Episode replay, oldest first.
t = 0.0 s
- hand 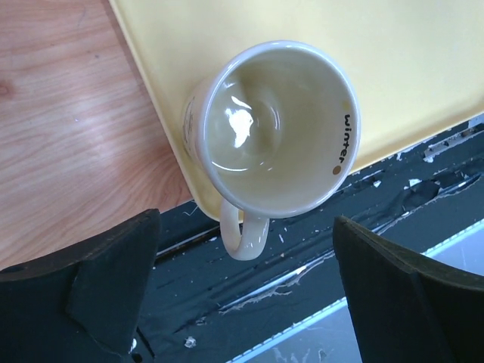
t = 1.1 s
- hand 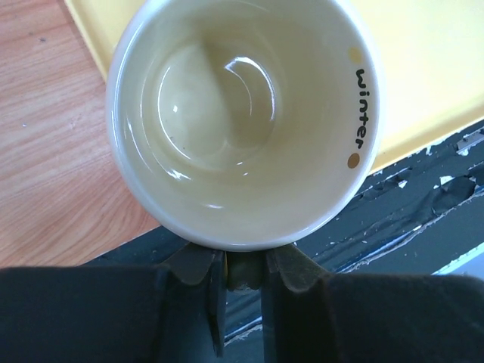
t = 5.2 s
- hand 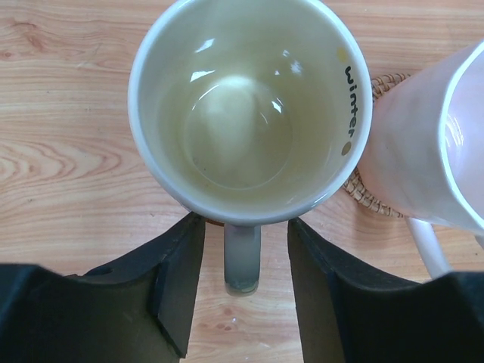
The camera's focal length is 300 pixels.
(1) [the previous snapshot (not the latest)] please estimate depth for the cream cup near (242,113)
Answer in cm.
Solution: I'd estimate 14.9 cm.
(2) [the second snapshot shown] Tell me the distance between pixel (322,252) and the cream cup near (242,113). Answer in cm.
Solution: 13.0 cm or so.
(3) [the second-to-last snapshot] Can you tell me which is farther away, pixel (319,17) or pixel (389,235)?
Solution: Pixel (389,235) lies farther out.
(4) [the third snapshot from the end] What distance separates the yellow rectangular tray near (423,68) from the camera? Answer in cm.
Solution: Estimated at 25.8 cm.
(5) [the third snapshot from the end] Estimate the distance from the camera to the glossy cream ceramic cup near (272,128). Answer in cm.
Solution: Somewhere near 21.7 cm.
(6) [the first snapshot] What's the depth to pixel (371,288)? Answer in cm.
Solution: I'd estimate 10.4 cm.
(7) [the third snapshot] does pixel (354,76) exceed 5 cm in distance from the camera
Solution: yes
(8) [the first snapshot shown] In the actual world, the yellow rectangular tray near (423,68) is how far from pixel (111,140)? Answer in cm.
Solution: 26.6 cm
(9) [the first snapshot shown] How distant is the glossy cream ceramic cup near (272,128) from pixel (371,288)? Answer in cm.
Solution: Best guess: 14.0 cm.
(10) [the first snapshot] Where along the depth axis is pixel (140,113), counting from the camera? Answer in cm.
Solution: Depth: 20.4 cm.
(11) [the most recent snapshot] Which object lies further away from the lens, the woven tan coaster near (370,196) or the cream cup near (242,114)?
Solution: That's the woven tan coaster.
